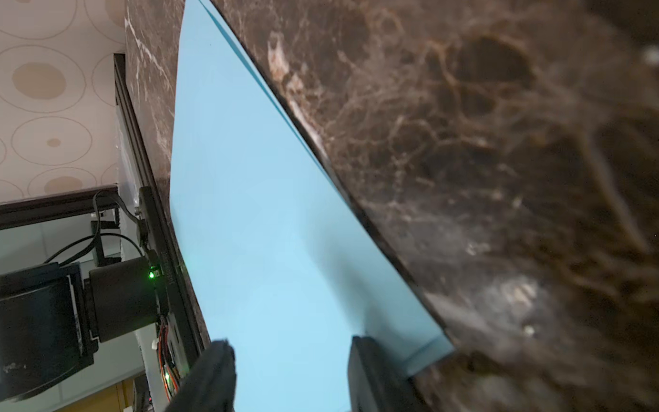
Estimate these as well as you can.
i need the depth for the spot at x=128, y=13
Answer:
11.8 inches
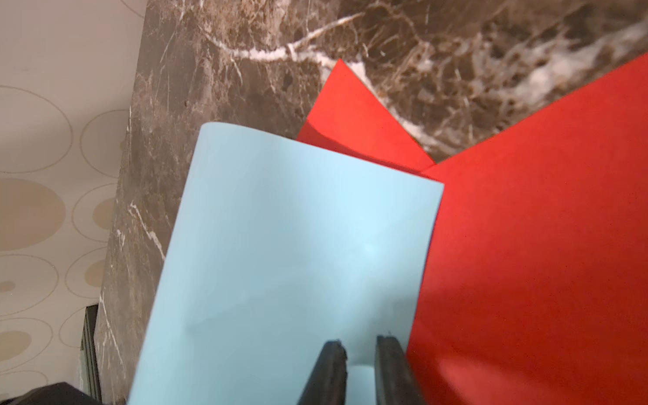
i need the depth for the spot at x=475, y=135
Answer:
3.0 inches
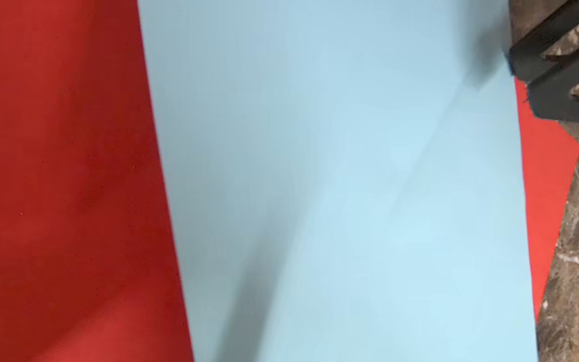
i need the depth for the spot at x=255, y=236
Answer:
5.6 inches
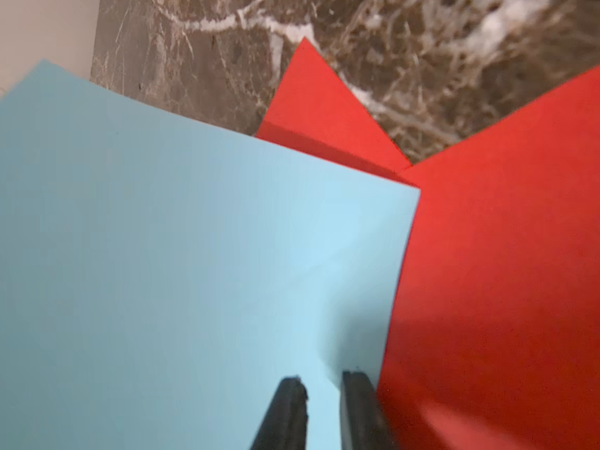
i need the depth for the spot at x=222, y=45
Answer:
6.3 inches
